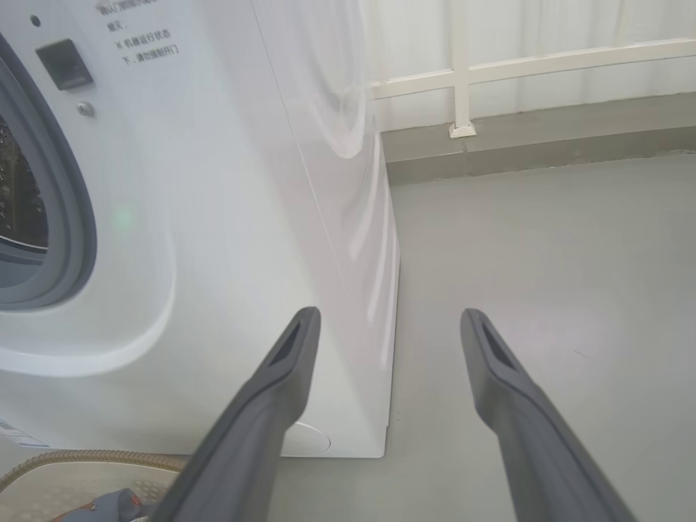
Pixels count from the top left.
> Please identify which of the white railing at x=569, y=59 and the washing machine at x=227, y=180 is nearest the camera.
the washing machine
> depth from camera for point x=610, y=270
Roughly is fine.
541 mm
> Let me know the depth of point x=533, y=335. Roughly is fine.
487 mm
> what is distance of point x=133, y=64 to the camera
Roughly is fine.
153 mm
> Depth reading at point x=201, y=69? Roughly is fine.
149 mm
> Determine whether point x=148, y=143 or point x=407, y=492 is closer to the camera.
point x=148, y=143
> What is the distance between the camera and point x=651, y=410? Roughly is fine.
372 mm
